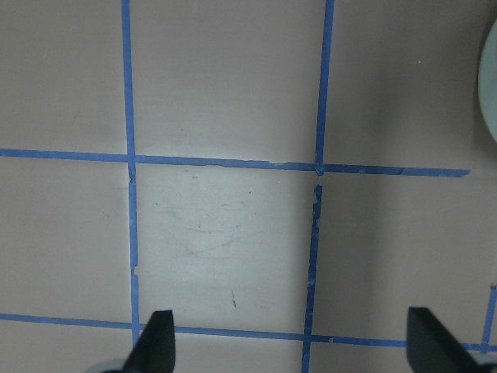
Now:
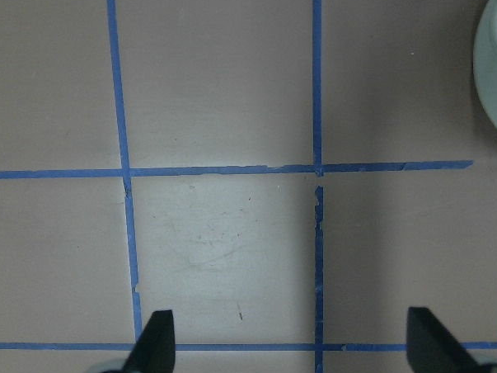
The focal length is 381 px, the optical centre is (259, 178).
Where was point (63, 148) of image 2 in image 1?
[71, 131]
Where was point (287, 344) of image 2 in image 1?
[277, 333]
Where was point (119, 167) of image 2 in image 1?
[125, 153]
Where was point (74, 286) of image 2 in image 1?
[75, 265]
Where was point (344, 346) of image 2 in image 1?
[331, 338]
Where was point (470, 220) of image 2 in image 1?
[462, 227]
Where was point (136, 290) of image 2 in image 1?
[135, 273]
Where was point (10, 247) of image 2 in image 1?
[14, 223]
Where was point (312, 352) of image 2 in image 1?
[301, 342]
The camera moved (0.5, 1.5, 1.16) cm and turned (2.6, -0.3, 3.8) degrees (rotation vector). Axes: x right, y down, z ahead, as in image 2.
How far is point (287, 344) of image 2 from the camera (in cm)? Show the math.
Same point in image 1: (277, 333)
Lens distortion: small
Corrected for the turn = (277, 333) rotated by (-2.6, 0.3, -3.8) degrees = (290, 352)
Parallax in y = 352 - 344 = 8 px, too small to triangulate
Estimated depth ≈ 50.7 cm
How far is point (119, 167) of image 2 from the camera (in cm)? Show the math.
Same point in image 1: (125, 153)
Lens distortion: small
Corrected for the turn = (125, 153) rotated by (-2.6, 0.3, -3.8) degrees = (127, 179)
Parallax in y = 179 - 167 = 12 px
Pixels from centre = 179 - 178 = 1 px
Depth = (focal length × move down - pixels from centre × move ahead) / parallax = (381 × 1.5 - 1 × 1.16) / 12 = (571.5 - 1.16) / 12 = 570.34 / 12 = 47.5 cm
